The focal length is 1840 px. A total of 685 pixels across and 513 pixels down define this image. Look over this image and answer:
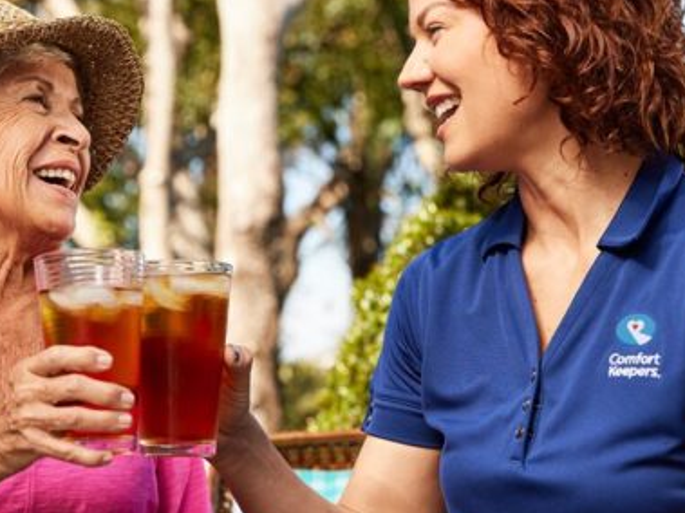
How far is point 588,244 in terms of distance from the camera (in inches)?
94.1

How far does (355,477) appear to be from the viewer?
2.56 m

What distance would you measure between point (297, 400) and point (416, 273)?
2086 centimetres

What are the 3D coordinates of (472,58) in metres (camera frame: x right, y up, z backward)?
(0.17, 0.25, -2.36)

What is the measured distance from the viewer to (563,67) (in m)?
2.32

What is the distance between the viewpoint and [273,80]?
470 inches

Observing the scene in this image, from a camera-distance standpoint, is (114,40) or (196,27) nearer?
(114,40)

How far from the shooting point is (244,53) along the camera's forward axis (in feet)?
38.8

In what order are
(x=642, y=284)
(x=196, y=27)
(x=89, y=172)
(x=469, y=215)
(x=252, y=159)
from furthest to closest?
1. (x=196, y=27)
2. (x=252, y=159)
3. (x=469, y=215)
4. (x=89, y=172)
5. (x=642, y=284)

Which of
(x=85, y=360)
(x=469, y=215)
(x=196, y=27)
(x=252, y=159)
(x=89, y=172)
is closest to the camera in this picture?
(x=85, y=360)

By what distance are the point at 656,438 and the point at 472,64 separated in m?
0.52

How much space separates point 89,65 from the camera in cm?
288

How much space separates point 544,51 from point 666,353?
399 millimetres

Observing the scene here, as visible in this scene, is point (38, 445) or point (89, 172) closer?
point (38, 445)

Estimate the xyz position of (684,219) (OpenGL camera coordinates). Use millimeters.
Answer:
(418, 46, -2311)

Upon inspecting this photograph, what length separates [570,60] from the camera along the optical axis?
2305 millimetres

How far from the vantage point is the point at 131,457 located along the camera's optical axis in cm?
253

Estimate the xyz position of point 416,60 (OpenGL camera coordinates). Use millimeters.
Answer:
(96, 256, -2414)

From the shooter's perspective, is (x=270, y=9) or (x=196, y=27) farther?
(x=196, y=27)

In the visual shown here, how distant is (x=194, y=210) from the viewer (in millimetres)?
17036

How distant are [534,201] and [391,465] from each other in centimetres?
41

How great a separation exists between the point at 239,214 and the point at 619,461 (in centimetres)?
973

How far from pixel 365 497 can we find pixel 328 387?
398 cm
